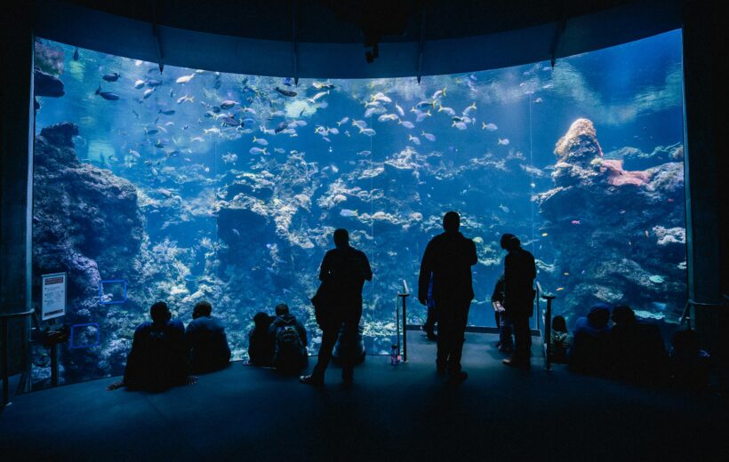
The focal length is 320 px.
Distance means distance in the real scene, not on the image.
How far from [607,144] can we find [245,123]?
41.3m

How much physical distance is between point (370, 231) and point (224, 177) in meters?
22.7

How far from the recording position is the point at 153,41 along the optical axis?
518 cm

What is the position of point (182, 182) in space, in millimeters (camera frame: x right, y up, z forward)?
(-19032, 5072, 34000)

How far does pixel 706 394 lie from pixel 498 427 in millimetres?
2602

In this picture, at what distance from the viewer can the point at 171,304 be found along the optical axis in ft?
58.6

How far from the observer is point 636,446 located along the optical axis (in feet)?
8.28

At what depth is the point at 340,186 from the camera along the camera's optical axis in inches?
937

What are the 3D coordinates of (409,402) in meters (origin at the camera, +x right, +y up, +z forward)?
(0.46, -1.77, 3.34)

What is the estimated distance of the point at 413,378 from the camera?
13.1 ft

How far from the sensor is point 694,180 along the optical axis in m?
4.67

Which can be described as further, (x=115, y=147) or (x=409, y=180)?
(x=115, y=147)

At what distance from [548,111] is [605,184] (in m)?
17.9

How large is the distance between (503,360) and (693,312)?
2808 millimetres

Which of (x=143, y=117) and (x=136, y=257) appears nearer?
(x=136, y=257)

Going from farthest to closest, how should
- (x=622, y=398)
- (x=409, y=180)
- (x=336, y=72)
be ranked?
1. (x=409, y=180)
2. (x=336, y=72)
3. (x=622, y=398)

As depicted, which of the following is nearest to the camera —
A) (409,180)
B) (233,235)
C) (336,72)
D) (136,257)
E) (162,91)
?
(336,72)

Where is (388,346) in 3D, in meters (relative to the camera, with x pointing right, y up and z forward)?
(1.33, -6.32, 17.69)

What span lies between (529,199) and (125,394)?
118ft

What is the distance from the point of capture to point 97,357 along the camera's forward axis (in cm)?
1189

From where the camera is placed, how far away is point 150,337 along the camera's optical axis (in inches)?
151

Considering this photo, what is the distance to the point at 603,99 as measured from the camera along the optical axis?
30.1m

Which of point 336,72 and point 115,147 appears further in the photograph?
point 115,147
